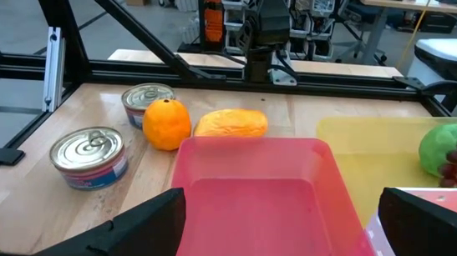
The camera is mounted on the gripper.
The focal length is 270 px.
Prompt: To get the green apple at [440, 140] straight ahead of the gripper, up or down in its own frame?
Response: down

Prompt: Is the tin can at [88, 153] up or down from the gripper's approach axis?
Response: down

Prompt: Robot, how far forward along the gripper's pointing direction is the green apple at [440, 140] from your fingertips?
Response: about 270 mm

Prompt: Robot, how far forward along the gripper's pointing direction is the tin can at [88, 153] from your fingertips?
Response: about 227 mm

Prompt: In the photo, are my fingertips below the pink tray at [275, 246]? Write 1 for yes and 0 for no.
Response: 0

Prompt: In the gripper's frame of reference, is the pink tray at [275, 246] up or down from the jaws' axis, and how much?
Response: 159 mm down

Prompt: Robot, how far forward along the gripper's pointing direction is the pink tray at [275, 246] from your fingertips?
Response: about 160 mm

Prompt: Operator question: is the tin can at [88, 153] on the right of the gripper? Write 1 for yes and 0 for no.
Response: 0

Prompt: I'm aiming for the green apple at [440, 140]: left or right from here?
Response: right

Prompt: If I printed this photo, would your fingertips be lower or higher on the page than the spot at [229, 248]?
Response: higher

